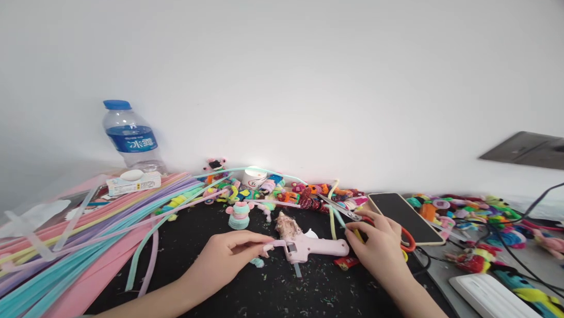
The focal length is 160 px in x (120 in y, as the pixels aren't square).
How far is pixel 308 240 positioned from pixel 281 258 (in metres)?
0.058

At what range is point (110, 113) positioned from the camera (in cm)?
25.0

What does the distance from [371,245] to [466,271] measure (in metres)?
0.221

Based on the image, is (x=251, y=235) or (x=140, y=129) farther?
(x=140, y=129)

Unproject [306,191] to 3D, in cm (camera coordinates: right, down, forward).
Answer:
(5.4, 9.7, 35.5)

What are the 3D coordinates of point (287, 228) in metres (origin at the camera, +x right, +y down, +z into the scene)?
(0.010, 0.170, 0.292)

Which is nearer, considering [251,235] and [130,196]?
[251,235]

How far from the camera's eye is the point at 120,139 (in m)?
0.267

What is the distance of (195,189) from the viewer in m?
0.334

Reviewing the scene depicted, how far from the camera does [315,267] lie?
10.19 inches

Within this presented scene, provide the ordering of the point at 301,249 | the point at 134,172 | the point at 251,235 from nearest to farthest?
the point at 251,235, the point at 301,249, the point at 134,172

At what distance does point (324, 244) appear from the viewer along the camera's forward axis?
0.919 feet

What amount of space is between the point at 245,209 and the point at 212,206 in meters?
0.097

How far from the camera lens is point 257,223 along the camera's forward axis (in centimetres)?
31.8

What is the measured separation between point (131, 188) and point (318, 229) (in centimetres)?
38.7

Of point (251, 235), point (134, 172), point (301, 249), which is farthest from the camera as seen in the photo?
point (134, 172)

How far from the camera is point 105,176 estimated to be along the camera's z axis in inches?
12.92

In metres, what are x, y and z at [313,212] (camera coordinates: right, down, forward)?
(0.073, 0.164, 0.371)

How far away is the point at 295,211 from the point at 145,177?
32.8 cm

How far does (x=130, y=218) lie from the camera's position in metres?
0.254

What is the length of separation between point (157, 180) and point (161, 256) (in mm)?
175

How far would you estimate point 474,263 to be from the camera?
0.292 metres

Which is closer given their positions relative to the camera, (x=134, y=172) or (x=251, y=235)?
(x=251, y=235)
